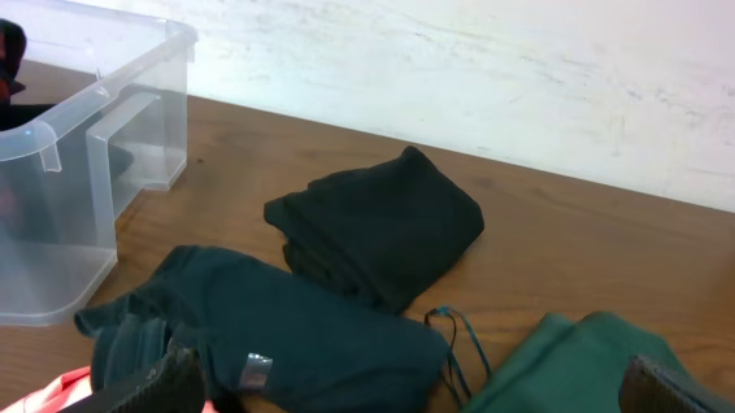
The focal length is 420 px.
forward TCP travel left to the dark teal garment @ (300, 339) ... 12 cm.
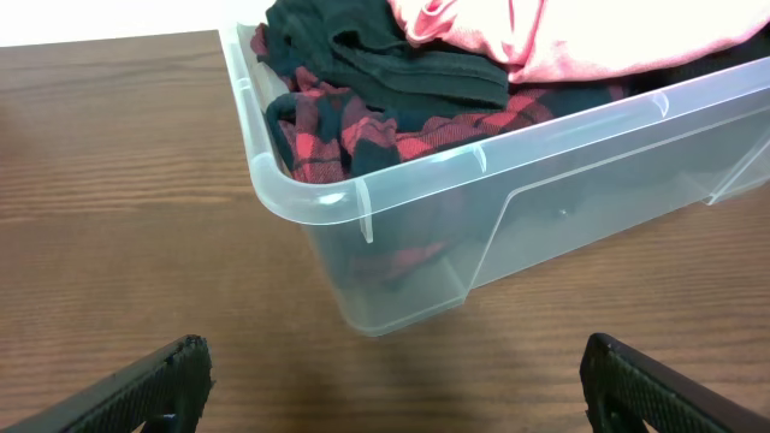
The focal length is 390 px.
forward TCP travel left to the plaid @ (362, 134) ... 8 cm.
